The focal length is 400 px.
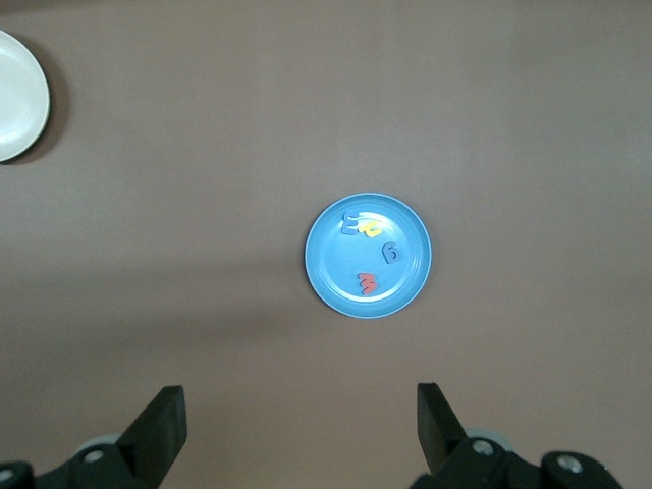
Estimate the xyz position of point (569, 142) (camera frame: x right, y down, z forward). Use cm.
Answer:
(39.1, -16.8, 63.0)

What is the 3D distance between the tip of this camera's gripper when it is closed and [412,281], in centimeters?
48.6

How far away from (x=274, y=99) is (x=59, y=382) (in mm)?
577

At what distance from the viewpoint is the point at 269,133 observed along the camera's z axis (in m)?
0.616

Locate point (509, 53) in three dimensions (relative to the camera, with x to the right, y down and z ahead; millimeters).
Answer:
(287, -304, 616)

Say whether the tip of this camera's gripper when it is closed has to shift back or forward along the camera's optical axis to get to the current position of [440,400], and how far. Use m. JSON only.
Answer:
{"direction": "back", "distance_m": 0.032}

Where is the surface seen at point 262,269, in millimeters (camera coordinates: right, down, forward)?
(-105, 38, 634)

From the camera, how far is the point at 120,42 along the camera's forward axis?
59.7 cm

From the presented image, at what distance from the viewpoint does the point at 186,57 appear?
602 mm

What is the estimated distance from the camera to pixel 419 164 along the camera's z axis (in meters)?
0.627

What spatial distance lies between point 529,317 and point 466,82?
15.64 inches

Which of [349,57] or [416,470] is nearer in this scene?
[349,57]

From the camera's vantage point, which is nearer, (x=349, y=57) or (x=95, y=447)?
(x=95, y=447)

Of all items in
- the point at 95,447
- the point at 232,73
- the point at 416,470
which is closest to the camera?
the point at 95,447

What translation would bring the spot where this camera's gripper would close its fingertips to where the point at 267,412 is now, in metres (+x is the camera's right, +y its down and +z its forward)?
(-0.090, 0.217, 0.491)

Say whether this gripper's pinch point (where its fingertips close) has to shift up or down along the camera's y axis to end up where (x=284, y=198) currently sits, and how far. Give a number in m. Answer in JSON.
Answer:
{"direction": "up", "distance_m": 0.136}

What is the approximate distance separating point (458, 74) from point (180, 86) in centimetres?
43.4

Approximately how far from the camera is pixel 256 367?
0.648 metres

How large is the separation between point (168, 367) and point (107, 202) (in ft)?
0.928

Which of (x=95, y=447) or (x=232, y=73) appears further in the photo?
(x=232, y=73)

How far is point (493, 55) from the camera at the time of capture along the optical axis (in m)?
0.615

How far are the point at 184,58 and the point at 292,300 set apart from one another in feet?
1.352

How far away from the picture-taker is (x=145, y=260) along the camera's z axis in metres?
0.628

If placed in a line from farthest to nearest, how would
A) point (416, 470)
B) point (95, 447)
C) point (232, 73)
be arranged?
1. point (416, 470)
2. point (232, 73)
3. point (95, 447)

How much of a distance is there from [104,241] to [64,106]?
217 millimetres

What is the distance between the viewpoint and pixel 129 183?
617 mm

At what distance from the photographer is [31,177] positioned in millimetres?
611
